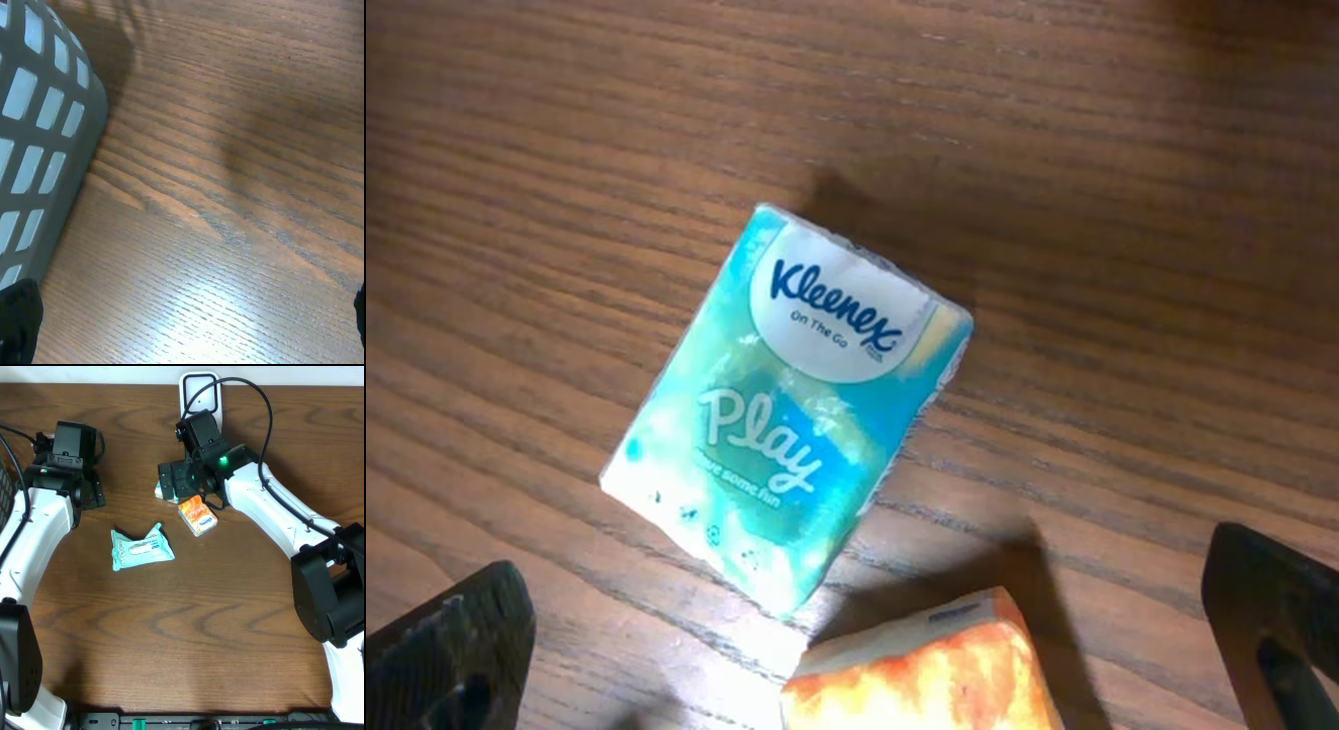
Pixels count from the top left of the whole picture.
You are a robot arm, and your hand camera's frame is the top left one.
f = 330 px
What's the distance from my viewpoint to pixel (116,95)?
24.0 cm

Length of the straight line joining pixel (195,223) and pixel (307,281)?
7.7 cm

Depth to pixel (6,169), please.
14.8 cm

Which is at a greater distance from the camera, pixel (14,307) or pixel (80,91)?
pixel (80,91)

Distance of pixel (195,223) from the lens?
21.6 cm

How far from the camera would you say pixel (307,281) is?
19.4 cm

Not the pixel distance, the real one: how far is pixel (6,169) from pixel (63,202)?
7.2 cm

What's the depth to pixel (63,202)?
21.8 cm

